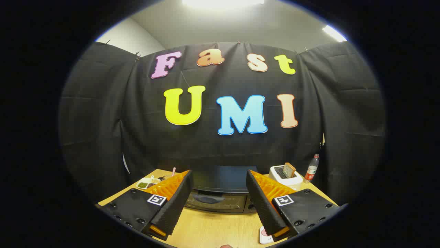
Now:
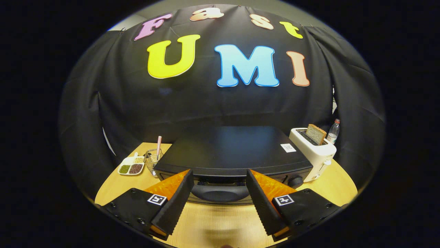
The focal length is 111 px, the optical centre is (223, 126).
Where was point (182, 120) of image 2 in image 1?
[191, 157]
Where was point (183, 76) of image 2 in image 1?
[192, 123]
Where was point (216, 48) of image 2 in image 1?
[217, 100]
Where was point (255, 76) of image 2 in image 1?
[247, 125]
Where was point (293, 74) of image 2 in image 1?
[281, 118]
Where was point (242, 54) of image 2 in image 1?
[238, 106]
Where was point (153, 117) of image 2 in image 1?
[168, 152]
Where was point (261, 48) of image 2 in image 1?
[254, 98]
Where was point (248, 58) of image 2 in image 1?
[242, 109]
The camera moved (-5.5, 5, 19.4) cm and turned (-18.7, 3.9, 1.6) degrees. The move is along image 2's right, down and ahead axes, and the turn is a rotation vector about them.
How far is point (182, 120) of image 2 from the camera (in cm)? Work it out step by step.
Same point in image 1: (191, 157)
Lens distortion: too large to triangulate
Depth ≈ 55.7 cm
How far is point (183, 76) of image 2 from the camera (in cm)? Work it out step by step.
Same point in image 1: (192, 123)
Lens distortion: too large to triangulate
Depth ≈ 47.4 cm
